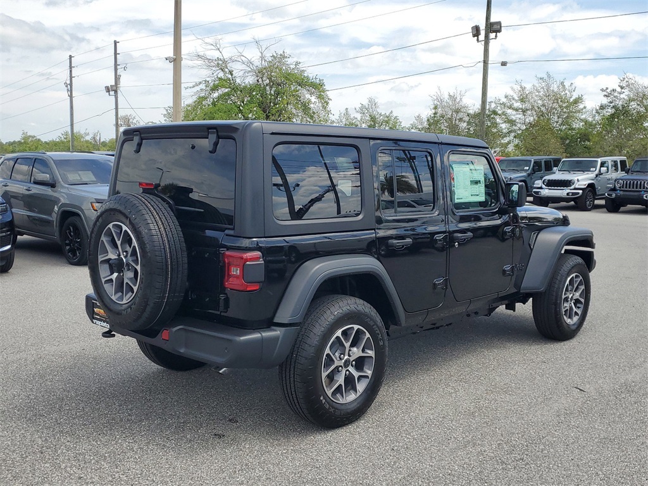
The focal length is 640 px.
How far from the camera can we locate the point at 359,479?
331 cm

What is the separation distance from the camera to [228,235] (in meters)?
3.63

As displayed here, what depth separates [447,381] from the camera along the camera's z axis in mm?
4809

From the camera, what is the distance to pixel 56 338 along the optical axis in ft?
19.2

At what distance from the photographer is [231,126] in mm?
3664

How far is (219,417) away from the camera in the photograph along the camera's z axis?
4086 mm

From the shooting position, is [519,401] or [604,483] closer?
[604,483]

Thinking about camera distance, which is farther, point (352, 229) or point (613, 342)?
point (613, 342)

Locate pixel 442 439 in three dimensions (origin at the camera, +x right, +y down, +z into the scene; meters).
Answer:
(0.70, 1.17, 3.78)

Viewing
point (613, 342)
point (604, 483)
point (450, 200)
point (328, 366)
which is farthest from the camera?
point (613, 342)

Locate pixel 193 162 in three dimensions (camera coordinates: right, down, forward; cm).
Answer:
(-80, -49, 388)

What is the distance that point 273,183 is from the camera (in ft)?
12.1

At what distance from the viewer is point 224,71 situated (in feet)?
136

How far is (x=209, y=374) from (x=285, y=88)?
128ft

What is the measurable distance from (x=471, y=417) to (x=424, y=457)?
69cm

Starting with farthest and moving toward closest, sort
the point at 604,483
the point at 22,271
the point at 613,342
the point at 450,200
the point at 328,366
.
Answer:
the point at 22,271 > the point at 613,342 > the point at 450,200 > the point at 328,366 > the point at 604,483

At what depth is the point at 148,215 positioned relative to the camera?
3.61 m

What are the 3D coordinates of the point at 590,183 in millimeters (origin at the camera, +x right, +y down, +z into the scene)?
(9511, -2110, 22719)

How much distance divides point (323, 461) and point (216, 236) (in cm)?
139

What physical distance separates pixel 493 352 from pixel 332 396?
2210mm

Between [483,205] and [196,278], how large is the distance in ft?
8.24

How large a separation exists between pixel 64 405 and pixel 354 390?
195cm

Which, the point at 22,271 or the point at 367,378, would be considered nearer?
the point at 367,378
